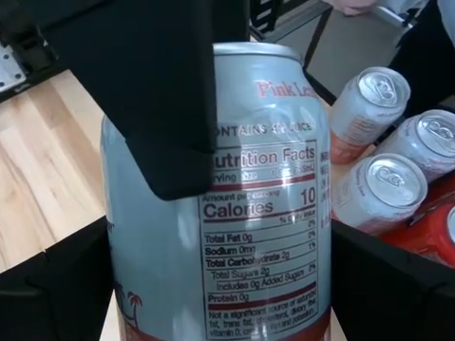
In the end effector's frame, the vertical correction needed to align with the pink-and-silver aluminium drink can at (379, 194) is 59 mm down.
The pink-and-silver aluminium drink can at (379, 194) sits 244 mm from the gripper's fingertips.
